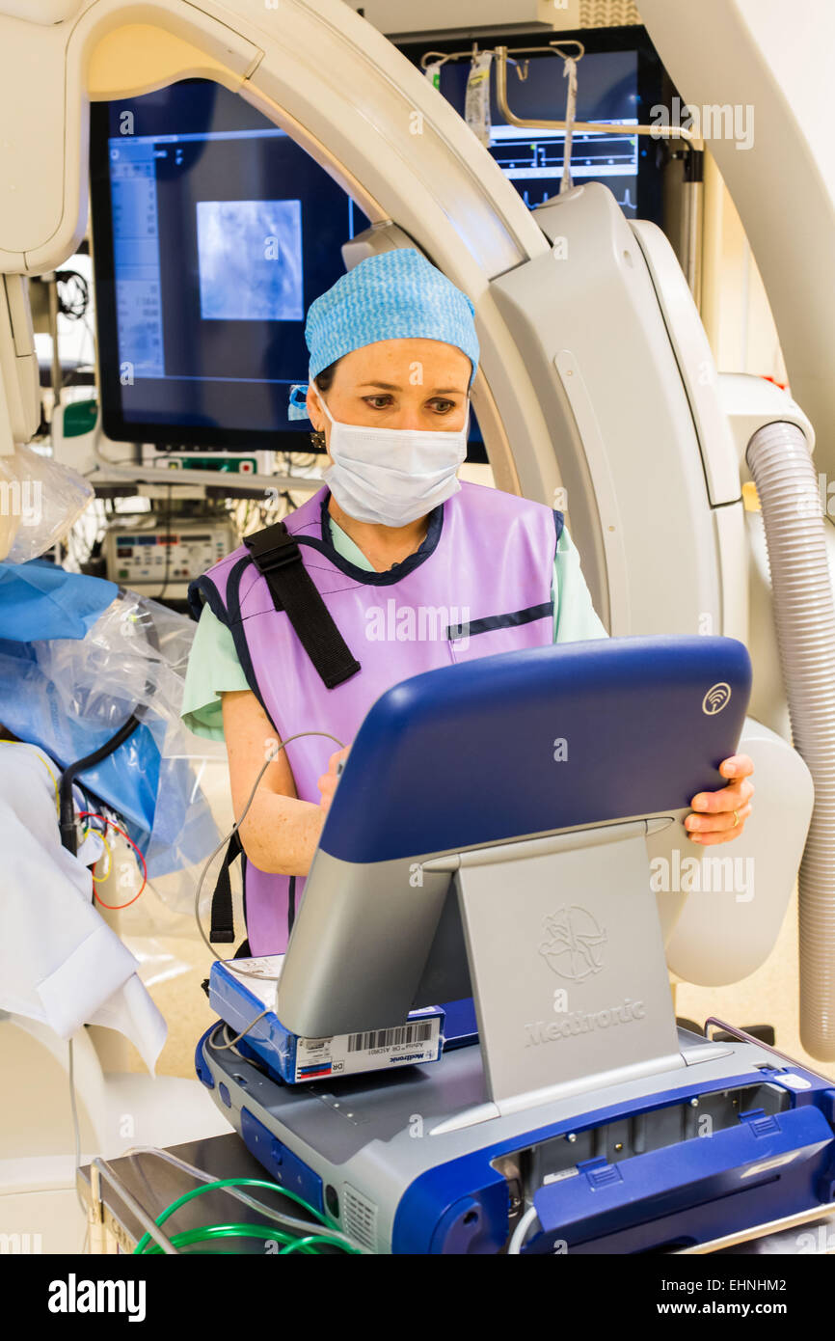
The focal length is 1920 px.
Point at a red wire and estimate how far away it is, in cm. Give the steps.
Position in the image: (134, 848)
Edge pixels: (103, 815), (129, 907)
Span in the image = √((129 − 103)² + (907 − 815)²) = 96 px
True span ≈ 14.1 cm
Distance = focal length × true span / span in the image = 1920 × 14.1 / 96 = 282.0 cm
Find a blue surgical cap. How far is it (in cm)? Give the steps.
Position in the image: (385, 313)
Edge pixels: (305, 338), (459, 288)
Span in the image = √((459 − 305)² + (338 − 288)²) = 162 px
True span ≈ 19.3 cm
Distance = focal length × true span / span in the image = 1920 × 19.3 / 162 = 228.7 cm
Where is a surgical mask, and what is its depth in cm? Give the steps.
Position in the image: (392, 470)
Edge pixels: (323, 472), (460, 464)
Span in the image = √((460 − 323)² + (472 − 464)²) = 137 px
True span ≈ 16.5 cm
Distance = focal length × true span / span in the image = 1920 × 16.5 / 137 = 231.2 cm
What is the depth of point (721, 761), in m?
1.89
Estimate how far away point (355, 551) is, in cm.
239.3
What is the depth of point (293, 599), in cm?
228.7
